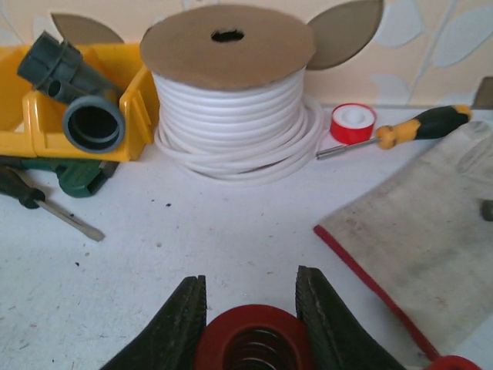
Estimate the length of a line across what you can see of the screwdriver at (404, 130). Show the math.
Real size ~ 17.5 cm
Endpoints: (317, 152), (471, 114)
Size in the image = sqrt((471 - 317)**2 + (152 - 114)**2) = 159 px
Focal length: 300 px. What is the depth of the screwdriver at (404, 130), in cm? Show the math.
Distance = focal length * real size / size in the image = 300 * 17.5 / 159 = 33.0 cm
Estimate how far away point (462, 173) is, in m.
0.283
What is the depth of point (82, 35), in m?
0.413
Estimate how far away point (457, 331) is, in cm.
20.0
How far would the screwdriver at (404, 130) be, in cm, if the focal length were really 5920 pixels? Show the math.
Distance = focal length * real size / size in the image = 5920 * 17.5 / 159 = 651.6 cm
